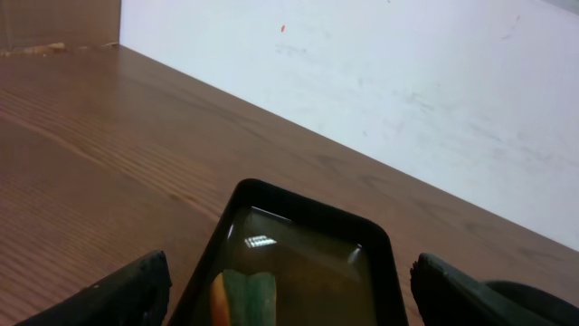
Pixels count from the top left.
* **remaining stroke from the jaw tips to the small black rectangular tray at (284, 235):** 0.201 m
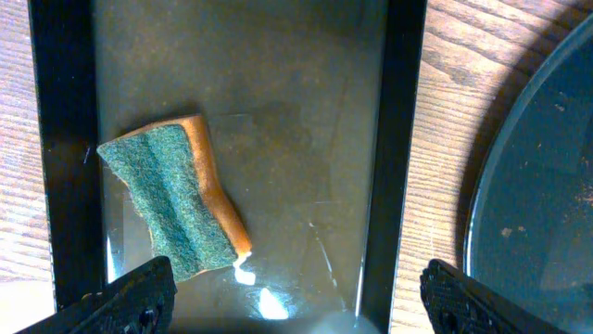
* **remaining stroke from the jaw tips to the sponge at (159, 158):** 0.080 m
